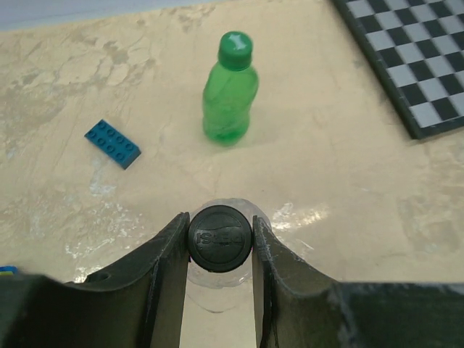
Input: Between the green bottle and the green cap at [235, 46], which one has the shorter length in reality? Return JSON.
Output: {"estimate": "green cap"}
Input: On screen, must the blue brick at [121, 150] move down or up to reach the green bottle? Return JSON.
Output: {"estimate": "up"}
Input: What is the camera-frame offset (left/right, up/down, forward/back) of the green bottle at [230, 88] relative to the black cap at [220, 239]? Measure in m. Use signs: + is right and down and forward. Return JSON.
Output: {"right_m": 0.002, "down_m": -0.114, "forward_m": 0.147}
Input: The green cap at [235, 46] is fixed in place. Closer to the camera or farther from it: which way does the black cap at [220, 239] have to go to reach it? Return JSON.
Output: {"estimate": "farther"}
